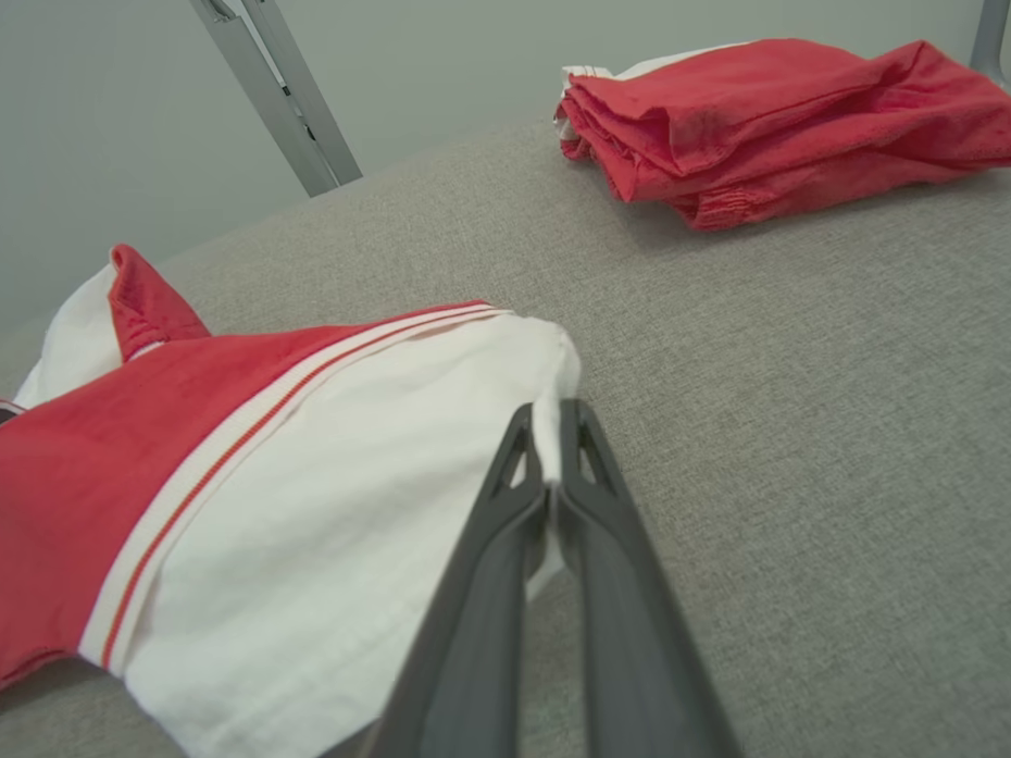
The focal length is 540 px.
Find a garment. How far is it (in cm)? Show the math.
Position in the image: (763, 129)
Edge pixels: (591, 158), (1003, 92)
Apparent span = √((1003 - 591)² + (158 - 92)²) = 417 px
Physical span ≈ 15.8 cm
Distance = focal length × physical span / apparent span = 540 × 15.8 / 417 = 20.5 cm
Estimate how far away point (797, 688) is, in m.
0.120
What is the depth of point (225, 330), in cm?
26.9
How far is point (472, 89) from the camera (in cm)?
66.6
